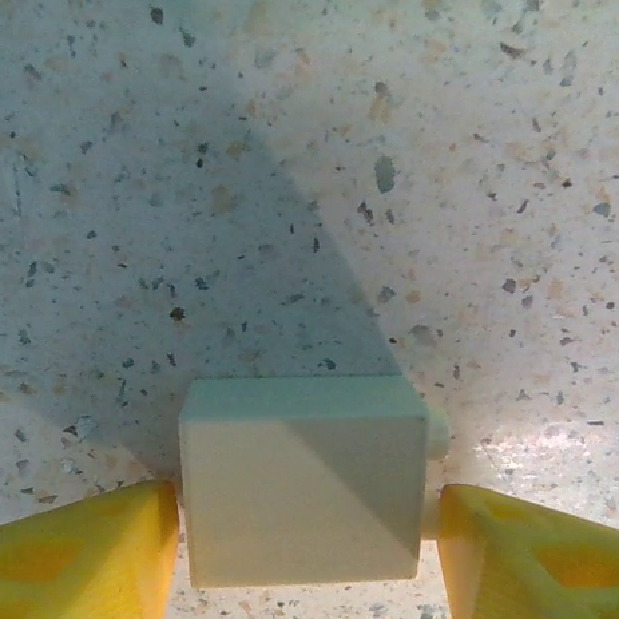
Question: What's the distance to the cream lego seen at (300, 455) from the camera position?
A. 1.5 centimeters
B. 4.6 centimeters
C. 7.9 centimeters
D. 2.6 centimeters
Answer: C

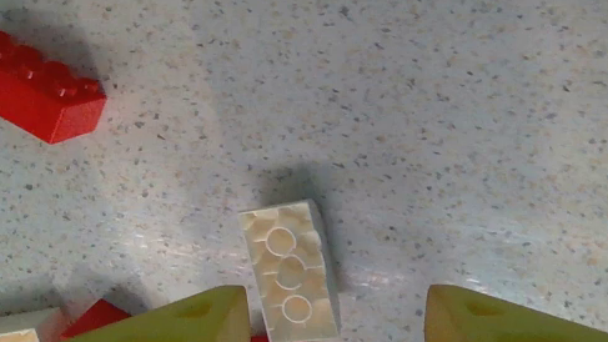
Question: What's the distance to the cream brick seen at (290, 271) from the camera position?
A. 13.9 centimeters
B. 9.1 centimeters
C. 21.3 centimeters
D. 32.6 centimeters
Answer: C

